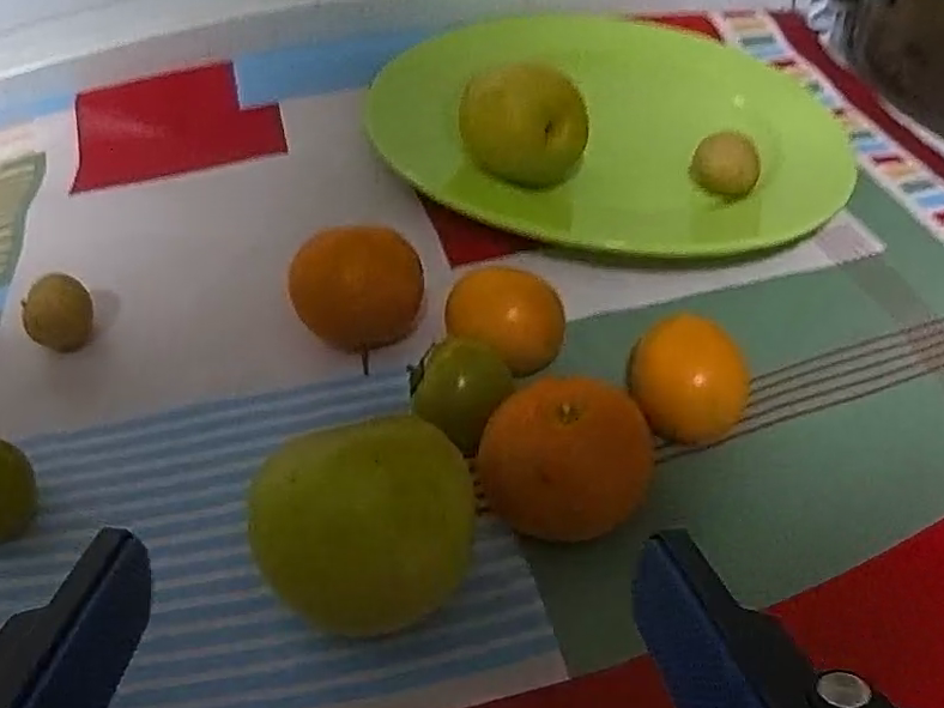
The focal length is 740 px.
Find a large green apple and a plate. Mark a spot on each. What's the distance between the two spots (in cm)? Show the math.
Large green apple: at (524, 114), depth ≈ 25.8 cm
Plate: at (657, 88), depth ≈ 34.5 cm
Offset across the image ≈ 9.8 cm
Depth offset = 34.5 − 25.8 = 8.7 cm
Total distance = √(offset across the image² + depth offset²) = √(9.8² + 8.7²) = 13.1 cm
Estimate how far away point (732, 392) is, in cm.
18.0
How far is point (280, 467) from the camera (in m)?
0.150
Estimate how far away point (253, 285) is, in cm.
26.1
